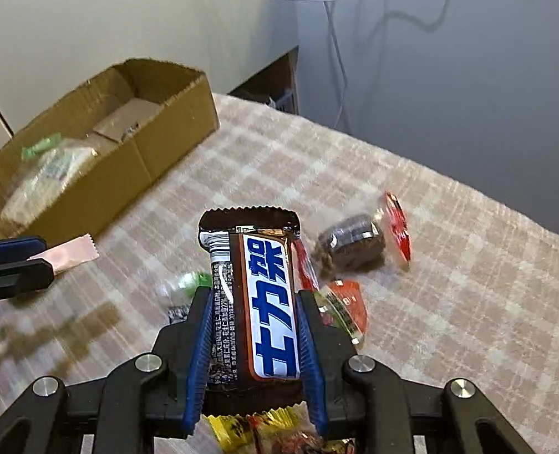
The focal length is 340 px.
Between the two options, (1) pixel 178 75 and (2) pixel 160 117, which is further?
(1) pixel 178 75

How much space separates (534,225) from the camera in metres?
0.232

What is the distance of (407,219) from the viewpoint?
25.3 cm

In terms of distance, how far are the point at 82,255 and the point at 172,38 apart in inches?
17.08

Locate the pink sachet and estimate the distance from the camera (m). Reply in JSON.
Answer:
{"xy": [70, 253], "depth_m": 0.179}

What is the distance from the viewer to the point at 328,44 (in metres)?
0.688

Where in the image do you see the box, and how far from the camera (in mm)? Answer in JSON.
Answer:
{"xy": [159, 151], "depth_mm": 291}

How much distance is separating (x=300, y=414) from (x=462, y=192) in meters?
0.216

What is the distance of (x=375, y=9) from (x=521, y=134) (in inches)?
14.90

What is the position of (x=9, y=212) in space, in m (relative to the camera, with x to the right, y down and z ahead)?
(-0.252, -0.012, 0.248)

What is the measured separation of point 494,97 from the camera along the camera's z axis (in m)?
0.524

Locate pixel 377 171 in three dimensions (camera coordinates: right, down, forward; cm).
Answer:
(8.6, -4.8, 28.7)

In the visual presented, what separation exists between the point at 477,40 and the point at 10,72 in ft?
2.380

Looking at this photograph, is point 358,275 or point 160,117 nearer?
point 358,275

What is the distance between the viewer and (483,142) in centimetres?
60.7

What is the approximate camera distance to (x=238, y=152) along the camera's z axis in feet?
1.044

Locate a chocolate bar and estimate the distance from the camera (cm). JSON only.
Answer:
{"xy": [261, 299], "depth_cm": 11.2}

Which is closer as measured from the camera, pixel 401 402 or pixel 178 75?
pixel 401 402

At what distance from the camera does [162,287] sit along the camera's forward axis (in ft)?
0.784

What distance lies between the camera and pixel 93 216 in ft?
0.851
